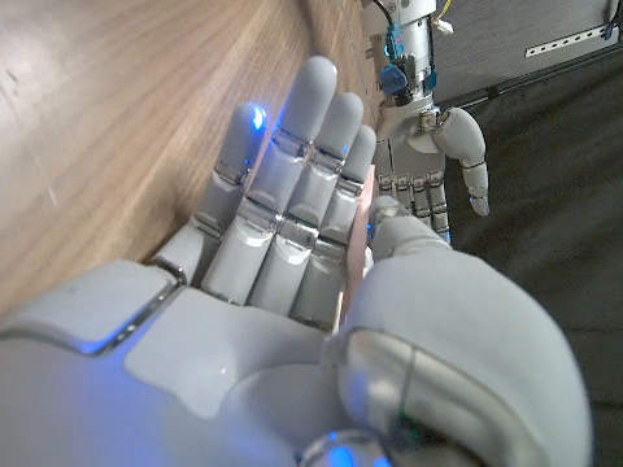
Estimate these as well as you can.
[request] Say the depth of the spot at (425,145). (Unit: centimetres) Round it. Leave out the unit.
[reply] 38
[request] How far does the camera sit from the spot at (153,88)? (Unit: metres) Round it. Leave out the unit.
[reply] 0.11
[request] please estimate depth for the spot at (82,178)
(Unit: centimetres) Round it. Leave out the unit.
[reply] 8
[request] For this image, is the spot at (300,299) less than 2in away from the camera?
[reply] No
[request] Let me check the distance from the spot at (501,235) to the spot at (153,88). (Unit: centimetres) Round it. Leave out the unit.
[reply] 72
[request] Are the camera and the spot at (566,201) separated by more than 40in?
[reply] No
